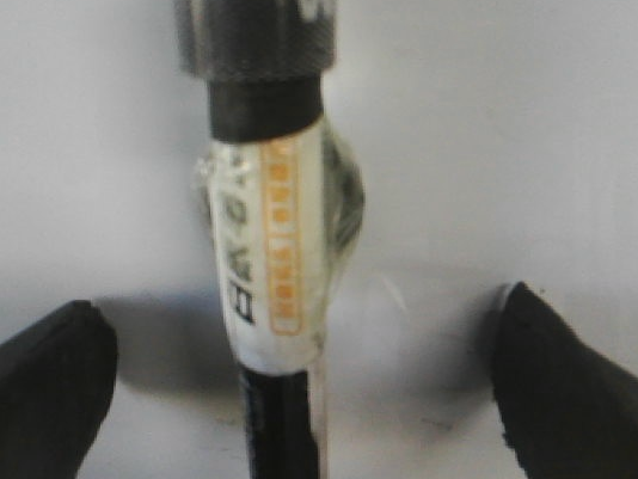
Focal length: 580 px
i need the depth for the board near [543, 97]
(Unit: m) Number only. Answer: 0.105
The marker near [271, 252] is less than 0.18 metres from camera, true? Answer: yes
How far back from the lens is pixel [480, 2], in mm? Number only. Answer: 97
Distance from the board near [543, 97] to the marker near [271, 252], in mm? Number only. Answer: 57
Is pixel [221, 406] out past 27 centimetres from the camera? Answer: no
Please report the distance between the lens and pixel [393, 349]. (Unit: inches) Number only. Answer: 5.1
